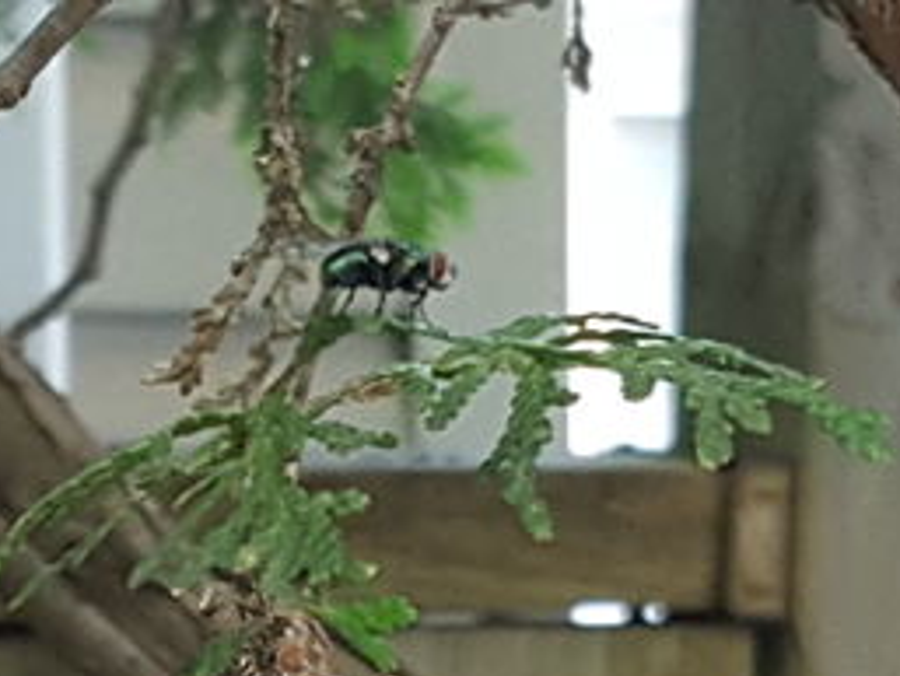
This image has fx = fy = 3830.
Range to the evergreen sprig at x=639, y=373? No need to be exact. 27 centimetres
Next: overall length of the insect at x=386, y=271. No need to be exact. 1 centimetre
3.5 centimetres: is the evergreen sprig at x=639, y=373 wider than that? no
